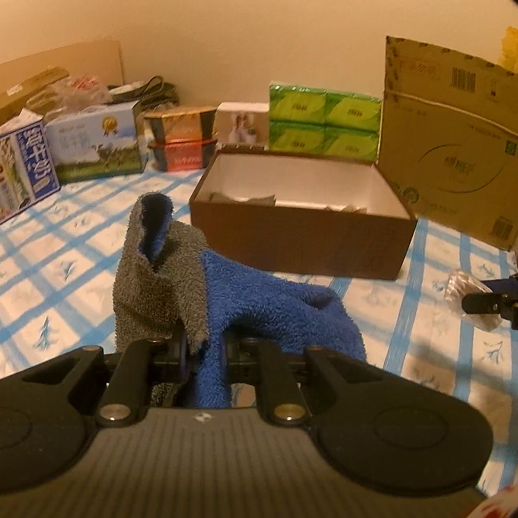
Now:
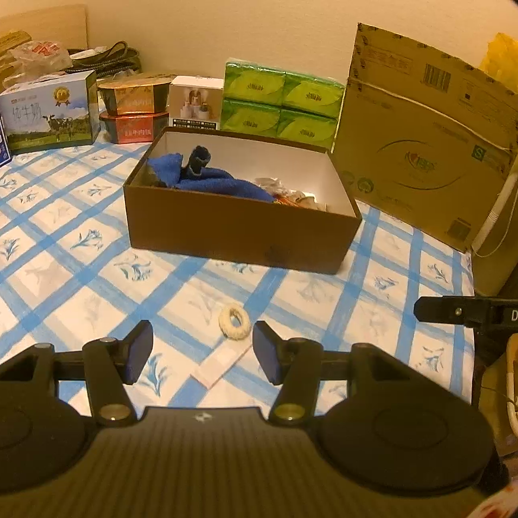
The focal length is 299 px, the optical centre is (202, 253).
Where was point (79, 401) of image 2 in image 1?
hidden
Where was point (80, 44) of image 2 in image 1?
[115, 80]
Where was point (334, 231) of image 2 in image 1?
[390, 235]
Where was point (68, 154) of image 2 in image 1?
[119, 182]
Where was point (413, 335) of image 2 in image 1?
[473, 331]
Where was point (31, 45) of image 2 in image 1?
[70, 81]
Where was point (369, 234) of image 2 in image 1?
[420, 240]
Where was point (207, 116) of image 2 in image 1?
[255, 140]
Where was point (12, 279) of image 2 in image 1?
[72, 298]
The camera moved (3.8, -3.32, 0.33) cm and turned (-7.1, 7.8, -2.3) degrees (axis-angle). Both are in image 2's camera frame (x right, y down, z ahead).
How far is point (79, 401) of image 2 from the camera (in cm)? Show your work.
Match in image 1: hidden, so can't triangulate
Estimated depth ≈ 28.3 cm
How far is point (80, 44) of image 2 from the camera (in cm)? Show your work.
Match in image 1: (115, 80)
Lens distortion: too large to triangulate
Estimated depth ≈ 136.8 cm
